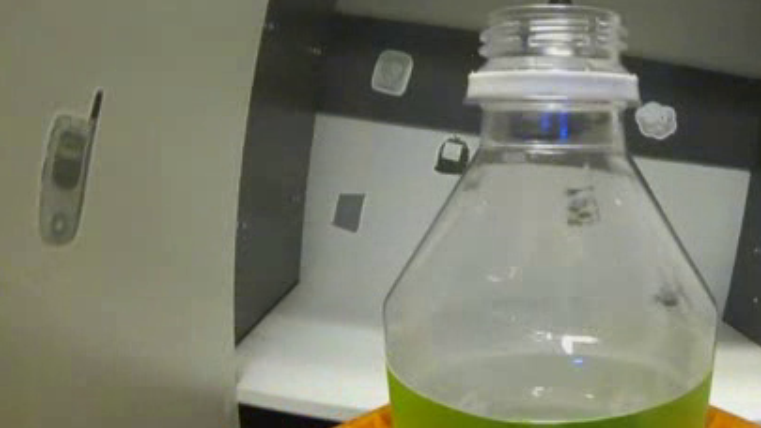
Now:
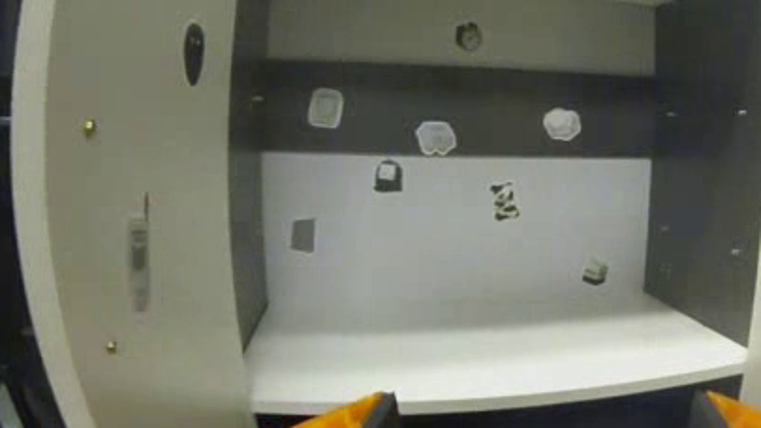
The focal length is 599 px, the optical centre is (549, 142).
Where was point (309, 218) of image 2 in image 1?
[357, 193]
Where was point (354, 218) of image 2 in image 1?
[407, 199]
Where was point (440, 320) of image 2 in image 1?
[487, 326]
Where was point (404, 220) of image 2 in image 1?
[464, 208]
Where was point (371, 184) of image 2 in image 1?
[431, 163]
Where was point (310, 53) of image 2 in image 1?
[383, 11]
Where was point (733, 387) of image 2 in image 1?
out of view
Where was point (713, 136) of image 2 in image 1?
out of view
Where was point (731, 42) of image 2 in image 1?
out of view
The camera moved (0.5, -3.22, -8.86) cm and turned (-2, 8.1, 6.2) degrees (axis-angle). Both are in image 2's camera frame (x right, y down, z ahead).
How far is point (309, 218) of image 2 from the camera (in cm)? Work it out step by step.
In image 1: (357, 193)
Lens distortion: too large to triangulate
Depth ≈ 63.5 cm
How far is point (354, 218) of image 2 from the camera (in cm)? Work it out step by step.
In image 1: (407, 199)
Lens distortion: too large to triangulate
Depth ≈ 65.3 cm
